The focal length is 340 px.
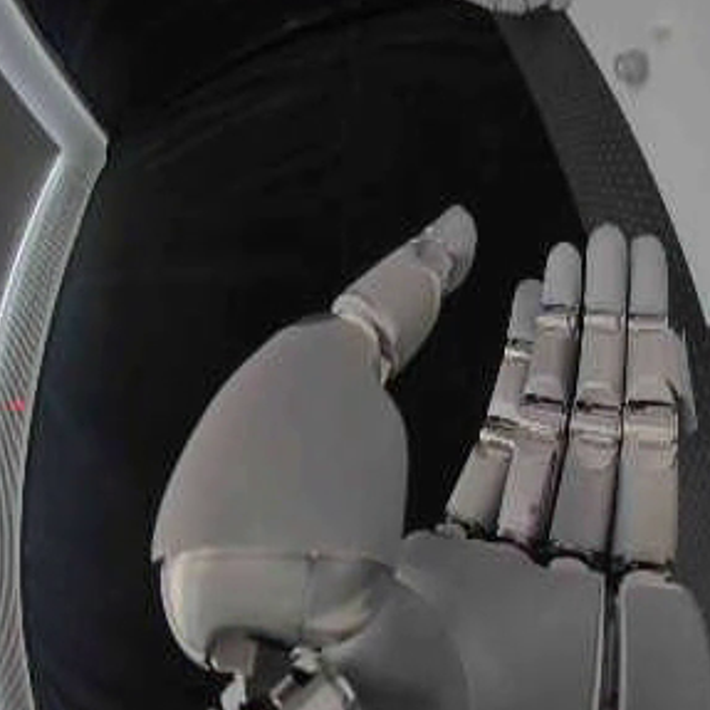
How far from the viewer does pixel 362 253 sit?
2.584 ft

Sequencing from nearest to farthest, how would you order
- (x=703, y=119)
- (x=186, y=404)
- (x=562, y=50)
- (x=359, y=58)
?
(x=703, y=119), (x=562, y=50), (x=186, y=404), (x=359, y=58)

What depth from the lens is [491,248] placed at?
69.2 cm

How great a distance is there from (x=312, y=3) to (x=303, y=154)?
0.73 m

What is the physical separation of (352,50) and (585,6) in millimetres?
1180

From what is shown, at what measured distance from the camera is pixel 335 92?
1.04 m

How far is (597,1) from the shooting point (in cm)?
16.9

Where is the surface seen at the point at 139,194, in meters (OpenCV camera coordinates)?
(-0.934, -0.521, 1.240)

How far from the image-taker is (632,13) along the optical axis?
0.394 feet

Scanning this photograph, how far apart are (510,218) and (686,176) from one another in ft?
2.02

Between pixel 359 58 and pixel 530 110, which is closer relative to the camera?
pixel 530 110

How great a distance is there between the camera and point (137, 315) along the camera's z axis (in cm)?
98.7

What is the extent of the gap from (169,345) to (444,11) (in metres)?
1.42

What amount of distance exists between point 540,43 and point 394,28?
1.09 meters

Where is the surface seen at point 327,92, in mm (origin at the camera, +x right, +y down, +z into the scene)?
(-124, -730, 1055)

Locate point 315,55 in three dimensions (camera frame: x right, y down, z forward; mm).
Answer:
(-205, -963, 1173)

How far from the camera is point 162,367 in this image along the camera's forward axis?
88.0 cm

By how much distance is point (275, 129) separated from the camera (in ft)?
3.50

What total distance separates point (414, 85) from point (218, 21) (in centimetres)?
99.6

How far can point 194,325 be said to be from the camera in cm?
88.9

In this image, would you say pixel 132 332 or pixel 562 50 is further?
pixel 132 332

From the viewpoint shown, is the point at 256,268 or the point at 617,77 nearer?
the point at 617,77

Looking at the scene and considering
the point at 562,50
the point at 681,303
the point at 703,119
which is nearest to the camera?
the point at 703,119
